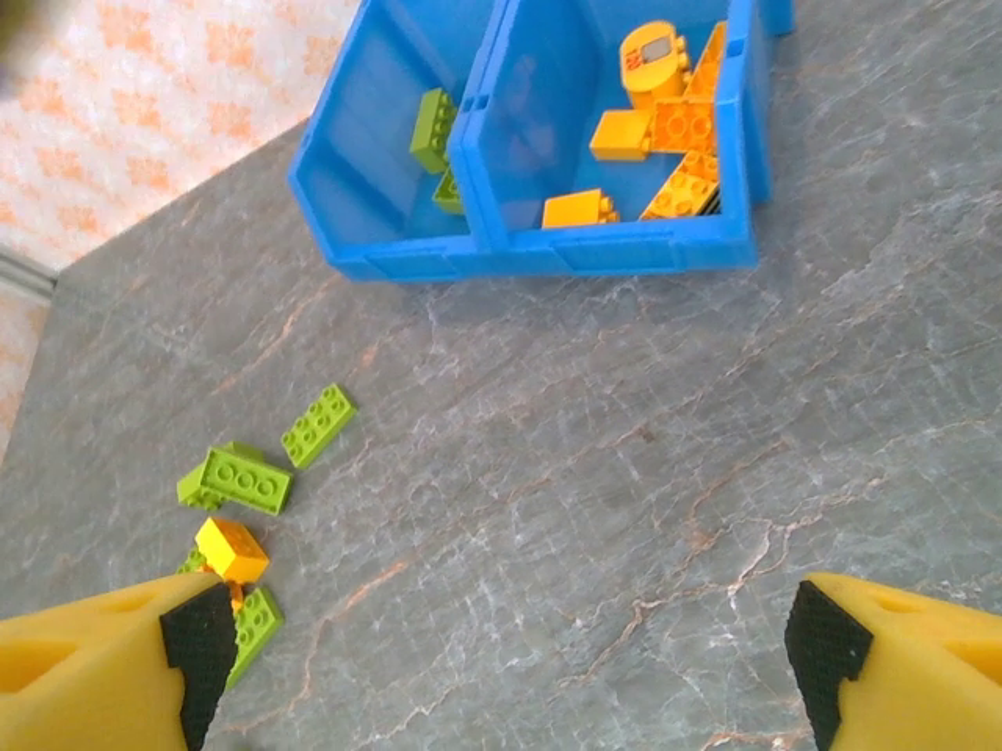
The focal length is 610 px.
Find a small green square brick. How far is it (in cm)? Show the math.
Pixel: (436, 113)
Edges: (426, 169), (441, 88)
Size in the image = √((441 - 426)² + (169 - 88)²) = 82 px
Actual size ≈ 7.0 cm
Distance from the camera = focal length · actual size / size in the image = 610 · 7.0 / 82 = 52.1 cm
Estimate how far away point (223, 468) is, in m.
0.458
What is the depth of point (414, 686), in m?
0.358
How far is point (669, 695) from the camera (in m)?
0.293
